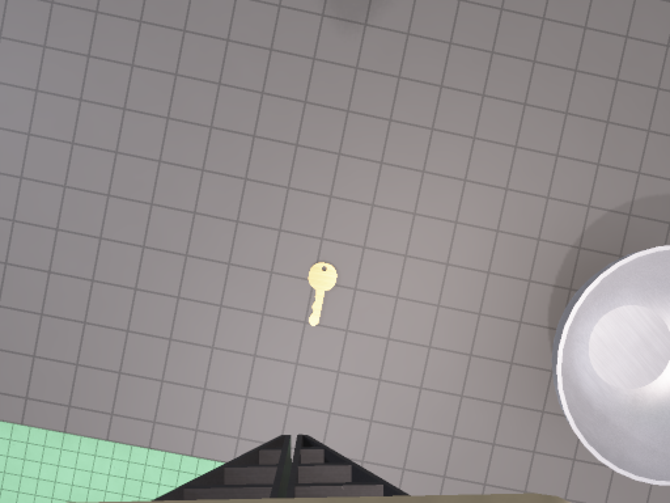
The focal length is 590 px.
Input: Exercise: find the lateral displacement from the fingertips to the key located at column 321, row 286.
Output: 0.2in right
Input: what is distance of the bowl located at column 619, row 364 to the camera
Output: approx. 18.2in
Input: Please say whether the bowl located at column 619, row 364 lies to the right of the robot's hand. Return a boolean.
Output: true
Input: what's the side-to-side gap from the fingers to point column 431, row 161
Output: 3.5in right
